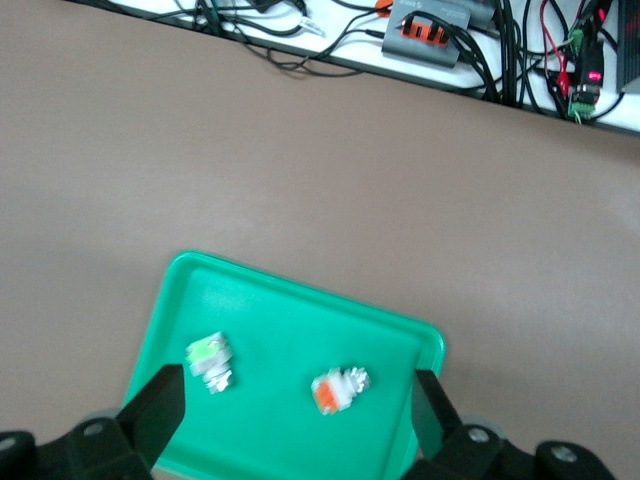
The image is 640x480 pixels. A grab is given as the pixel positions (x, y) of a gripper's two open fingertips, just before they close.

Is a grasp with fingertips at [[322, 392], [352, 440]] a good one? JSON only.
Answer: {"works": false, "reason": "finger_hits_object"}

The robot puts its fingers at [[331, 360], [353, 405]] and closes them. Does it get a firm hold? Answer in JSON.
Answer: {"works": true}

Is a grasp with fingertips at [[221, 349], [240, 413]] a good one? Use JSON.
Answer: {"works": false, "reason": "finger_hits_object"}

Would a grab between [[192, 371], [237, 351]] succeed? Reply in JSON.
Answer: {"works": true}

